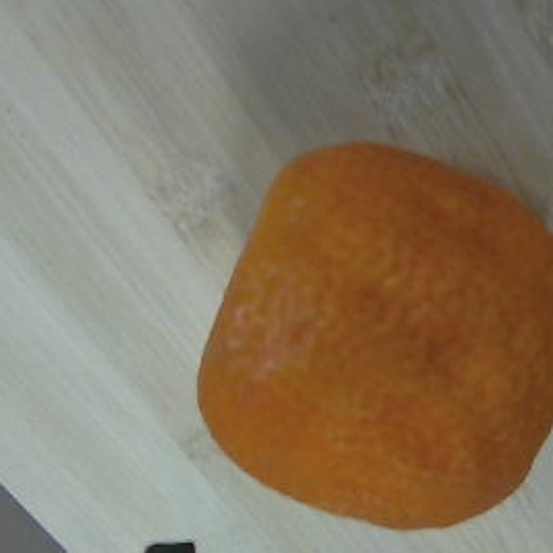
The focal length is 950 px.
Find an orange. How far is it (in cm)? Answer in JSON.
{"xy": [385, 360], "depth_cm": 16.4}
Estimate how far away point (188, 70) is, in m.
0.199
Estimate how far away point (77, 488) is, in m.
0.257
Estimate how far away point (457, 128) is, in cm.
20.0
